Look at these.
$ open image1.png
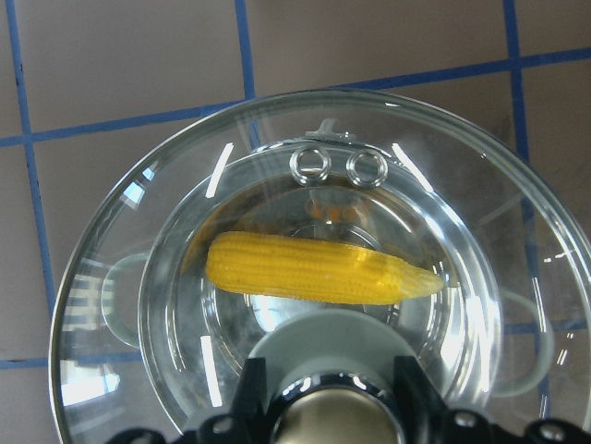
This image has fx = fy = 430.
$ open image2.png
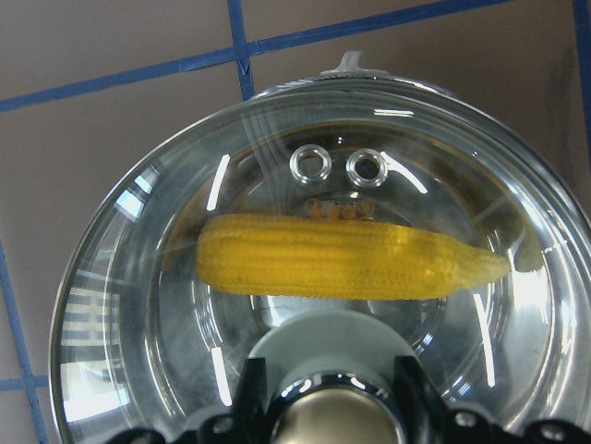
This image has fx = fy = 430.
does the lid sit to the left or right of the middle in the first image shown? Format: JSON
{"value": "right"}
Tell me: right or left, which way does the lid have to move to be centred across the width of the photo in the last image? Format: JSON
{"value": "right"}
